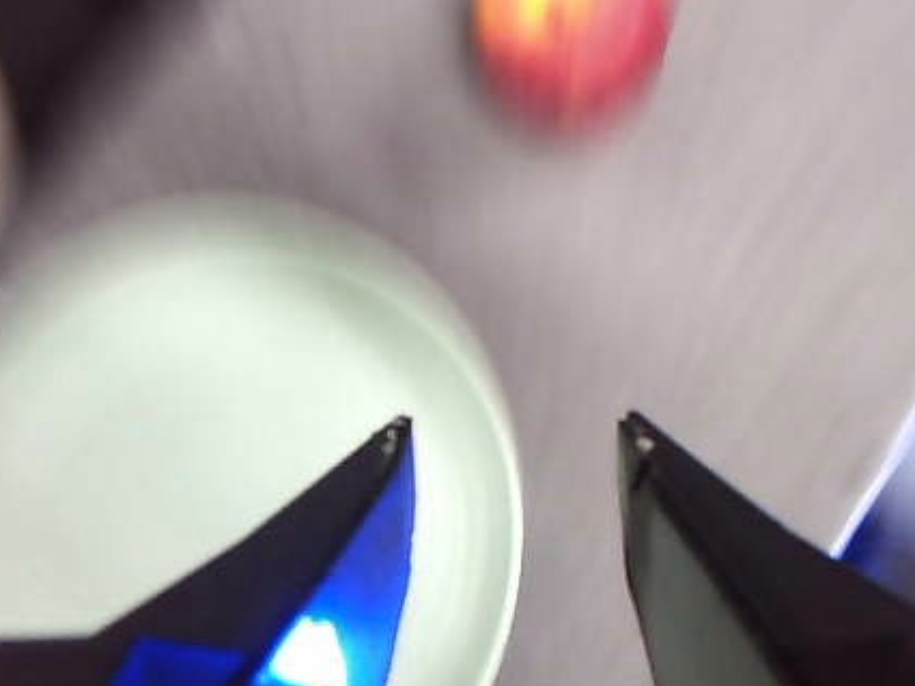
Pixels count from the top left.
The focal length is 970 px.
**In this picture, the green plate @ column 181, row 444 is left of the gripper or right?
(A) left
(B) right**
A

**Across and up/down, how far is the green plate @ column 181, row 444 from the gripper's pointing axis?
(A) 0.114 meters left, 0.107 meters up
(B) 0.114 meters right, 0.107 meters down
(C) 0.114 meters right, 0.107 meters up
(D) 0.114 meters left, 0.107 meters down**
D

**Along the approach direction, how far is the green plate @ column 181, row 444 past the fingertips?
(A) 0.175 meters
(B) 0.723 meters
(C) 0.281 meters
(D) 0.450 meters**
A

